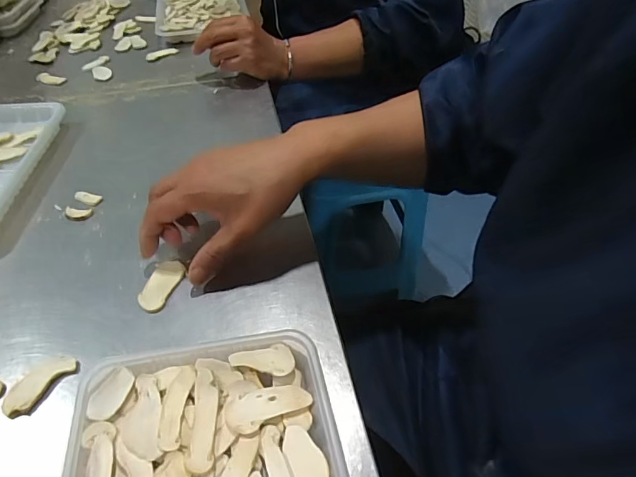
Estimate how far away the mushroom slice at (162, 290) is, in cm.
36.6
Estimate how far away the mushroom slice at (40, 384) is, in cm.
31.2
